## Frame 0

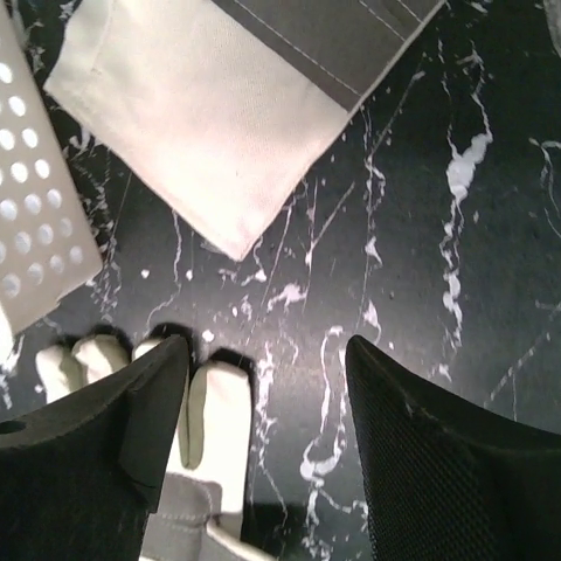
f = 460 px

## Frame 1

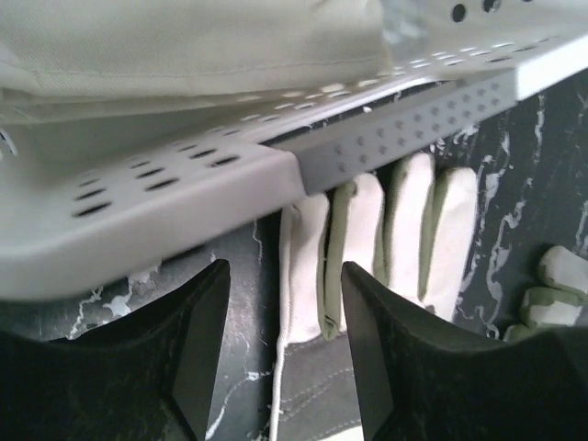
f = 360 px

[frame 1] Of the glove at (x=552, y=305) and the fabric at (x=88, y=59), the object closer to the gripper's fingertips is the fabric.
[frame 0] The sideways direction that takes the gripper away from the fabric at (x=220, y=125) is right.
